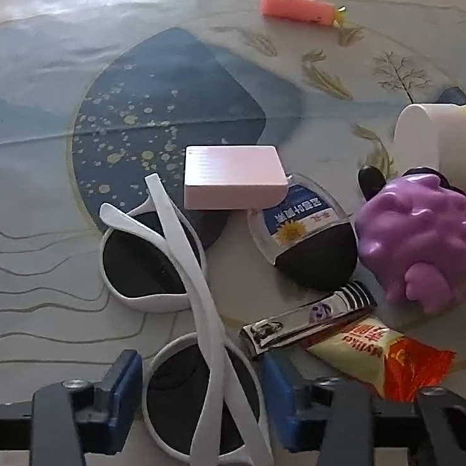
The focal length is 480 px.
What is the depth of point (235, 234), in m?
0.199
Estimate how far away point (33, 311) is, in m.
0.180
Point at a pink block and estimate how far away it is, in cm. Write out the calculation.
Pixel: (223, 175)
Edges: (185, 177), (286, 177)
Apparent span = 286 − 185 = 101 px
Real span ≈ 4.0 cm
Distance = focal length × real span ÷ apparent span = 480 × 4.0 ÷ 101 = 19.0 cm
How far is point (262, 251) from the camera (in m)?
0.189
